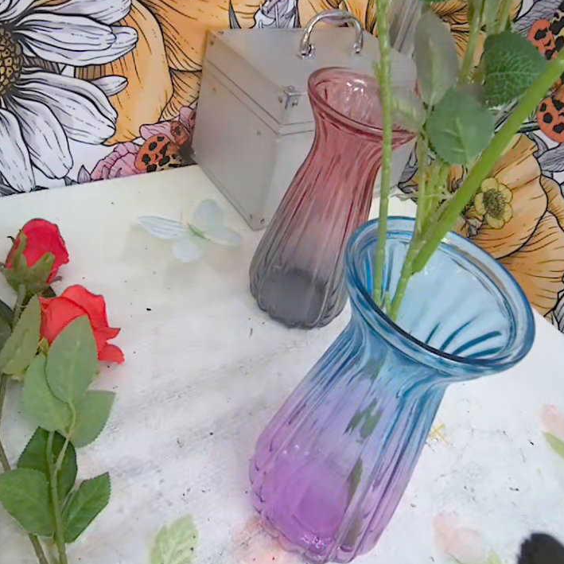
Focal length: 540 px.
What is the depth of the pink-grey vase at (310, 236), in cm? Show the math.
Physical size ≈ 22.8 cm
Endpoints: (286, 325), (356, 72)
Size in the image = sqrt((356 - 286)^2 + (325 - 72)^2) = 263 px
Distance from the camera = focal length * physical size / size in the image = 540 * 22.8 / 263 = 46.8 cm
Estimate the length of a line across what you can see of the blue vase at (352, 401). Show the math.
Physical size ≈ 22.5 cm
Endpoints: (261, 516), (476, 247)
Size in the image = sqrt((476 - 261)^2 + (516 - 247)^2) = 344 px
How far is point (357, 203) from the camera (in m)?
0.458
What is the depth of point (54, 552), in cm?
34.5
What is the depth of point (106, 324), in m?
0.436
